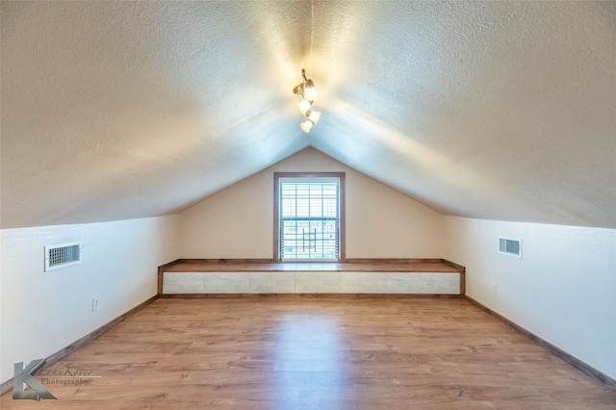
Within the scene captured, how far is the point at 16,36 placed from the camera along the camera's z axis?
2.88 ft

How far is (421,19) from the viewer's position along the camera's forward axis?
1124mm

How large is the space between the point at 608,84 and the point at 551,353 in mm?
2661

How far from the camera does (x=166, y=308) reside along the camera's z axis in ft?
12.2

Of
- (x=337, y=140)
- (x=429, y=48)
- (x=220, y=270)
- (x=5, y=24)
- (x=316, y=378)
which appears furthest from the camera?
(x=220, y=270)

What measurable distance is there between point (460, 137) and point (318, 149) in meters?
2.87

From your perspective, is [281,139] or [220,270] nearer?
[281,139]

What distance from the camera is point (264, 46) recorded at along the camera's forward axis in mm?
1509

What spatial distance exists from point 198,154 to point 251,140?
0.58 meters

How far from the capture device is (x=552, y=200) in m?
2.15

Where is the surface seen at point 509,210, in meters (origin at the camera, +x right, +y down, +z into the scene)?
(2.08, 0.05, 2.85)

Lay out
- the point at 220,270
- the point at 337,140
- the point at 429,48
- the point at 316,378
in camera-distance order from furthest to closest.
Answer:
the point at 220,270, the point at 337,140, the point at 316,378, the point at 429,48

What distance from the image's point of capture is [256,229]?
4.71 meters

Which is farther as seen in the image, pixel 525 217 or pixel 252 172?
pixel 252 172

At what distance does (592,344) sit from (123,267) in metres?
4.67

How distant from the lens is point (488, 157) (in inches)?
79.3

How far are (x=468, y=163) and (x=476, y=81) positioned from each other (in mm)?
1082

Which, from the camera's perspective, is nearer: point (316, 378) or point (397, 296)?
point (316, 378)

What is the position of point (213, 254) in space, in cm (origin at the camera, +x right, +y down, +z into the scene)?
(-162, 85, 471)

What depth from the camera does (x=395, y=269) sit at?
4.22 m

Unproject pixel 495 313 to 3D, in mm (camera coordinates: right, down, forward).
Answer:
(2316, 1340, 3418)

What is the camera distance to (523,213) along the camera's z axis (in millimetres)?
2736

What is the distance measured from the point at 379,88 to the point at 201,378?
8.33ft
